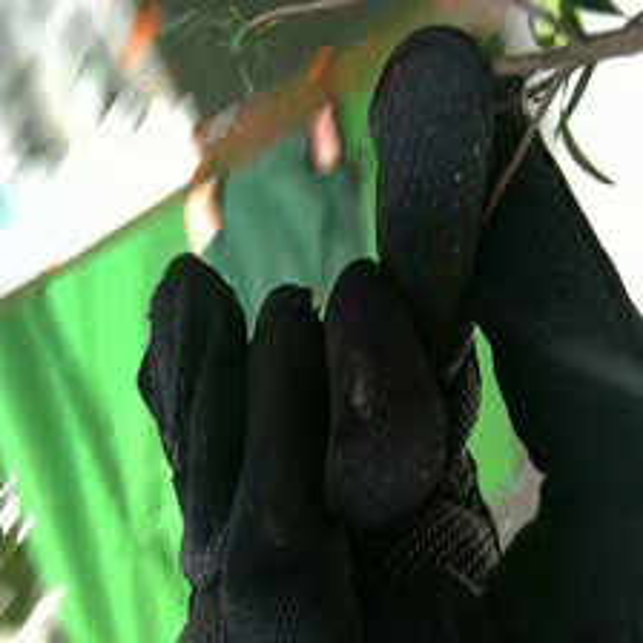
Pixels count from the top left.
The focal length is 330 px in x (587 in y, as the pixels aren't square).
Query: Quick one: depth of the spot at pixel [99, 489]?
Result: 3.9 ft
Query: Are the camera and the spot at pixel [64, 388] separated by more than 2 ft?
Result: Yes
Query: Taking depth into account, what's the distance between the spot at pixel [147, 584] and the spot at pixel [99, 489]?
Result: 0.9 ft
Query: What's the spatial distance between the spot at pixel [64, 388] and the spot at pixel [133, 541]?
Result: 1.3 ft
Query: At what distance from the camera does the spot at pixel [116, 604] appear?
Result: 4.1 ft
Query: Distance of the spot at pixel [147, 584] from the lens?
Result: 4.2 ft
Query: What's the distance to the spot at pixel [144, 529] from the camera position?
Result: 4.1 ft
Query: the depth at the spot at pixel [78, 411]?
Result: 3.8 ft
